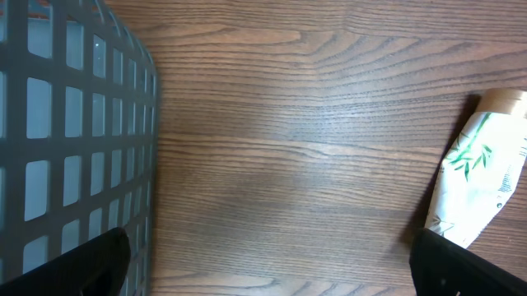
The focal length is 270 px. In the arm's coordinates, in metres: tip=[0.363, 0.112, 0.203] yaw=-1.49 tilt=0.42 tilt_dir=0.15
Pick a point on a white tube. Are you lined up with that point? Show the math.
White tube: at (482, 164)
Spot straight below the gripper: (269, 172)
Gap right in the picture ≈ 0.215 m
Gap up in the picture ≈ 0.016 m
Picture right, in the arm's axes = (cos(yaw), sin(yaw)) = (cos(-1.49), sin(-1.49)) = (0.081, -0.997)
Picture up, in the arm's axes = (-sin(yaw), cos(yaw)) = (0.997, 0.081)
Move = gap right · picture right + gap up · picture up = 0.215 · (0.081, -0.997) + 0.016 · (0.997, 0.081) = (0.033, -0.213) m
New position = tip + move = (0.363, 0.112) + (0.033, -0.213) = (0.396, -0.101) m
Length of the move = √(0.033² + (-0.213)²) = 0.216 m
Lined up (within 0.02 m)? 0.216 ≥ 0.02, so no
